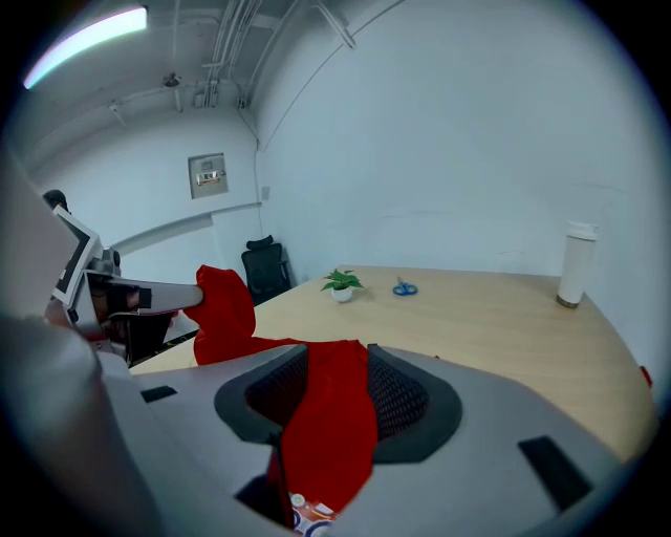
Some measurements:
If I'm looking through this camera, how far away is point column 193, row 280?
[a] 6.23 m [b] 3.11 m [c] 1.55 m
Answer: c
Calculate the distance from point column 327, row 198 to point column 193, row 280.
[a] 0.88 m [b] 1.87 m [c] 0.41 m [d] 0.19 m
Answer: b
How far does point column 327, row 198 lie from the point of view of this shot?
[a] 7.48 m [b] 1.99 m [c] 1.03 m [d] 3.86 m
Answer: c
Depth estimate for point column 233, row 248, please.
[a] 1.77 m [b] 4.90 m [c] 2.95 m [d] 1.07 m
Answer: a
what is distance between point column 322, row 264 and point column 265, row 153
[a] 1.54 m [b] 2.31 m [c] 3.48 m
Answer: a
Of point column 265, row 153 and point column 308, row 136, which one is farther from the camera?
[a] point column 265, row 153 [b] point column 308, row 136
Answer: a
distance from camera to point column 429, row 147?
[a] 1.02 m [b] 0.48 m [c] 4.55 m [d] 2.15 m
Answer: b
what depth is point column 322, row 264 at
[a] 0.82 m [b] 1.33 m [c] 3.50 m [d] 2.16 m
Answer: b
